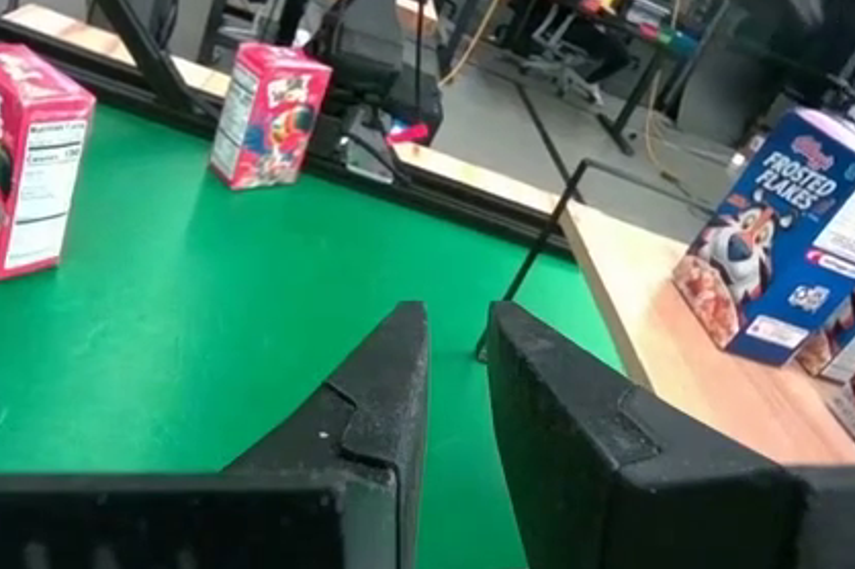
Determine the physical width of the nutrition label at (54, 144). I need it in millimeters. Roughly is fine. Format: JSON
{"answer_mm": 31}
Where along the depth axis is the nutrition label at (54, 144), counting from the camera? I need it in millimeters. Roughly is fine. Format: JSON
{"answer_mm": 375}
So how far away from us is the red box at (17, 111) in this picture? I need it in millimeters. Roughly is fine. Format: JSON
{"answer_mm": 353}
